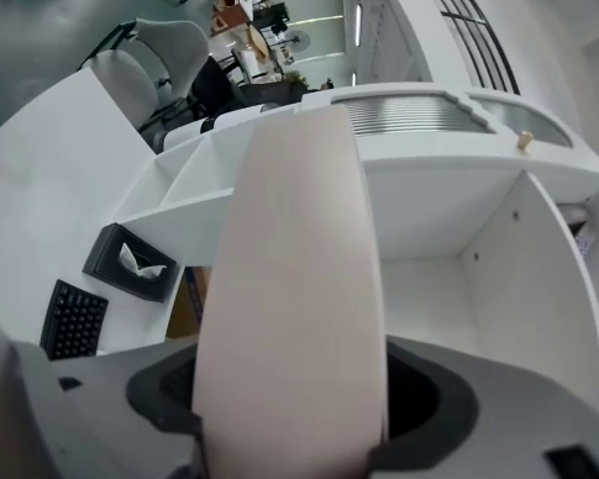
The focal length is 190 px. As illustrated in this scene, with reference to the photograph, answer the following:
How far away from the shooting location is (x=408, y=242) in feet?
0.996

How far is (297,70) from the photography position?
13.644 feet

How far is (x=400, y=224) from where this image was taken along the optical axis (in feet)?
0.861

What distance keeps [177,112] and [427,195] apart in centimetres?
194.9

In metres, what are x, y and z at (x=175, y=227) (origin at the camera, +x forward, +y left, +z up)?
(0.323, 0.240, 0.023)

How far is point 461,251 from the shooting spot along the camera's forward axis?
315mm

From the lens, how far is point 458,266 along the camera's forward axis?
0.318m

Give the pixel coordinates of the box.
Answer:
(297, 293)

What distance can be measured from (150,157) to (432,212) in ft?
2.453

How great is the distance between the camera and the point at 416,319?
0.298 meters

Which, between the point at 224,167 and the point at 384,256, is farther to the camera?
the point at 224,167

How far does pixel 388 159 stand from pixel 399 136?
5.3cm

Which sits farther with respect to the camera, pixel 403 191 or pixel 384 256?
pixel 384 256

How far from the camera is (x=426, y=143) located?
0.181 metres

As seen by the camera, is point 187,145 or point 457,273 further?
point 187,145

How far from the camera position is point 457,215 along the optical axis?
0.233 meters

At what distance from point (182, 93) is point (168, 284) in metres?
0.967

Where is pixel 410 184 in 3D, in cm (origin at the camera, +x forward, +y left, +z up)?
(20.0, -13.3, 6.6)
